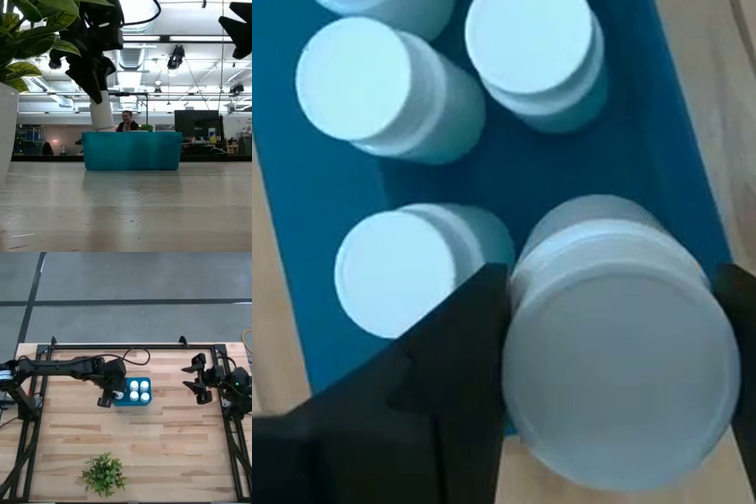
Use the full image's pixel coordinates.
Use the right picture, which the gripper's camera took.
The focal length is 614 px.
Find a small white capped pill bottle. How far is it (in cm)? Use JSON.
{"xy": [620, 338], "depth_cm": 8.7}
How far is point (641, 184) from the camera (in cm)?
23.2
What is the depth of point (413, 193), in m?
0.243
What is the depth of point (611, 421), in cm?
8.8
